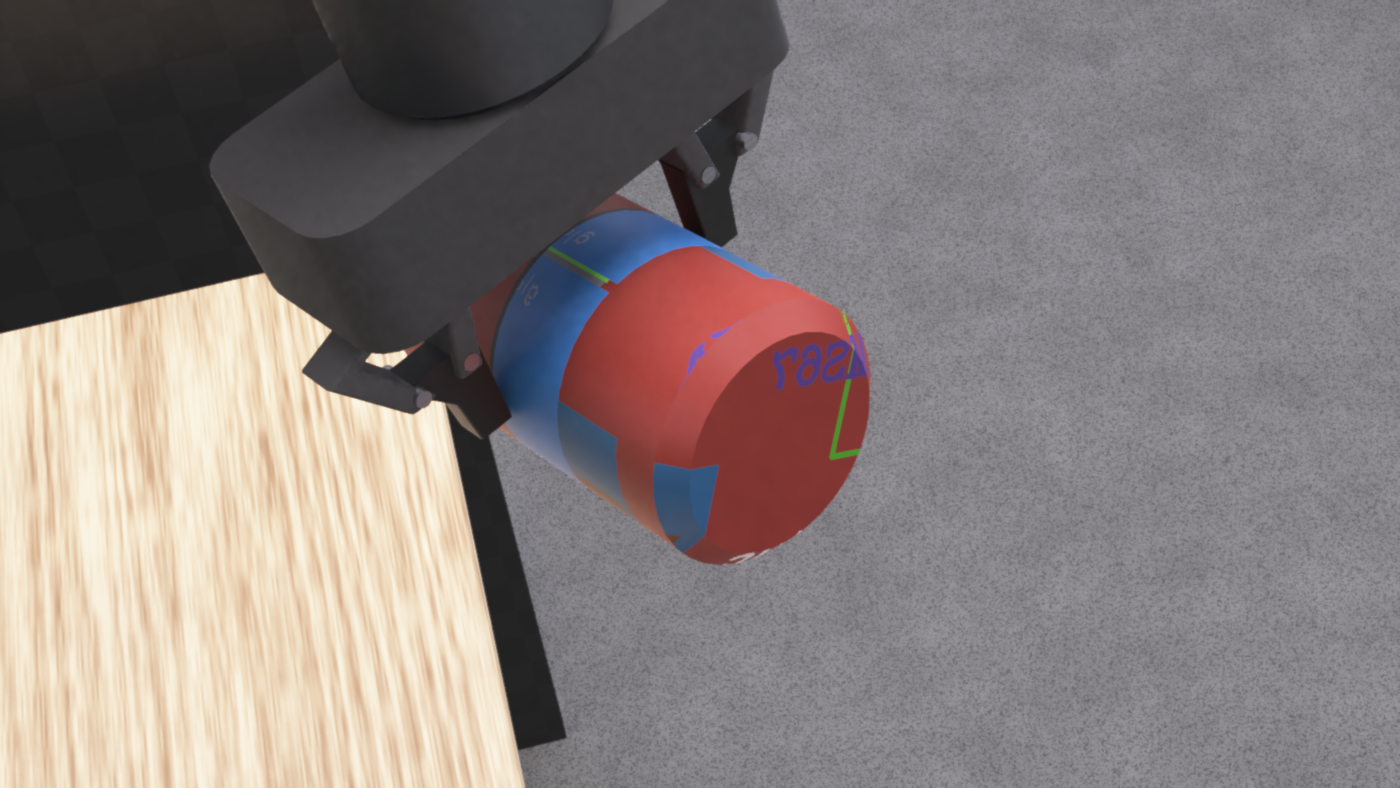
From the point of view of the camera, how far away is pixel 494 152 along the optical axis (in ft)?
1.48

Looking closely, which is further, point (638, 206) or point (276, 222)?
point (638, 206)

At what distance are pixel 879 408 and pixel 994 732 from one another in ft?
1.07

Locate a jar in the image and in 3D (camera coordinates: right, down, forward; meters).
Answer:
(678, 381), at (-0.005, -0.003, 0.474)

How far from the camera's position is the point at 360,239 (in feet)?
1.44

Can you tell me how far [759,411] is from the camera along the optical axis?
0.48 metres

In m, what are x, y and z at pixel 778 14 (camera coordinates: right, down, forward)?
(0.019, -0.090, 0.495)

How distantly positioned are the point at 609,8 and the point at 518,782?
406 mm

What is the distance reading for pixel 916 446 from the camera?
5.665 feet

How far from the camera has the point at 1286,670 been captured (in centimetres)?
155.8

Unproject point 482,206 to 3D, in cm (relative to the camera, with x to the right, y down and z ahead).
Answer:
(-4.8, -4.1, 45.6)

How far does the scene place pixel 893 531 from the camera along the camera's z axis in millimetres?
1673

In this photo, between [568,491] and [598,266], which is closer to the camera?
[598,266]

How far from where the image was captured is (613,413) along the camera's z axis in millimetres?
486

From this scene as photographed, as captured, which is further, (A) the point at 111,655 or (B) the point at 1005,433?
(B) the point at 1005,433

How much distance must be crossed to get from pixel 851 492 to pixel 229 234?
0.71m

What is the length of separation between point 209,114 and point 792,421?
650 mm

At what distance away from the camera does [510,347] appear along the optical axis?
0.51 meters
